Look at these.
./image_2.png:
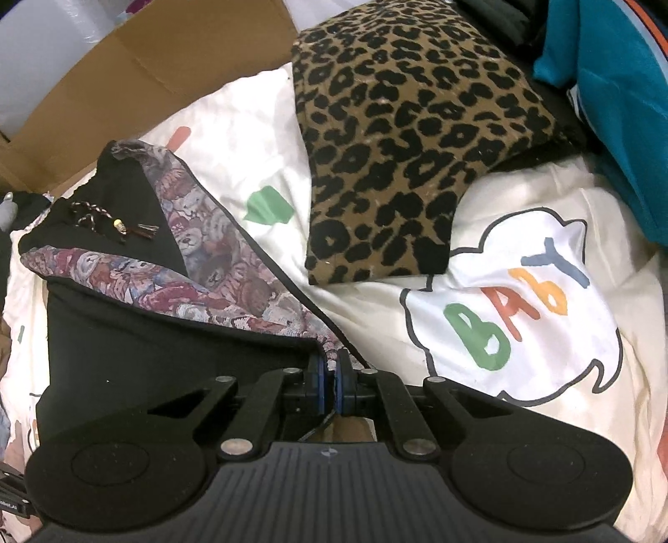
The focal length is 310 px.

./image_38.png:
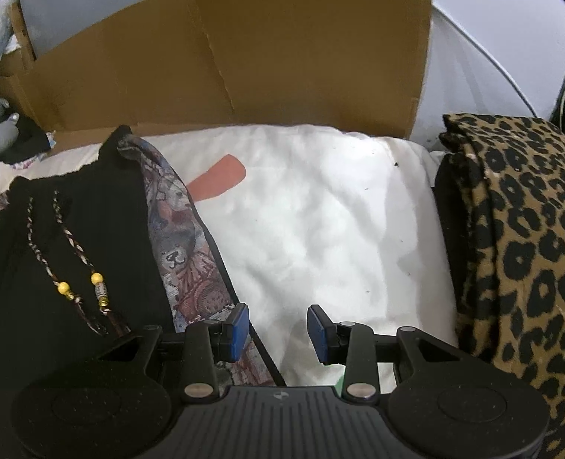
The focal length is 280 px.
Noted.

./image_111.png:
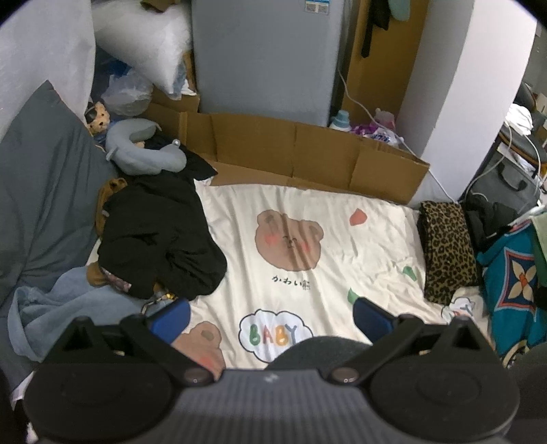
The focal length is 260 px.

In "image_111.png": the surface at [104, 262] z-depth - 368 mm
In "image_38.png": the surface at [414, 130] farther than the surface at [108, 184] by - 42 mm
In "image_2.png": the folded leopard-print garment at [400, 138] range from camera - 195 mm
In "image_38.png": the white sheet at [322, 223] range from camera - 221 mm
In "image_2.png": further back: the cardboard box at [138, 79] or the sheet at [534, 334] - The cardboard box
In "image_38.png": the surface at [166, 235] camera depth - 200 mm
